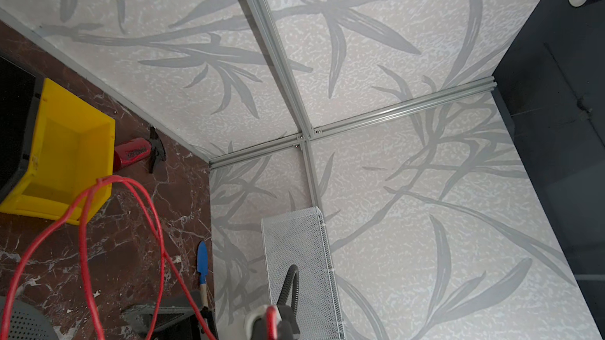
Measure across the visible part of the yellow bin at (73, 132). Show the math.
Actual size: about 18.3 cm
Edge pixels: (44, 218), (86, 103)
Size in pixels = sqrt((86 - 44)^2 + (218 - 103)^2) = 122 px
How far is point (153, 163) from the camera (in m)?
0.665
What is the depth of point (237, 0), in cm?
48.6
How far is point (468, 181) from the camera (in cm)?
75.6
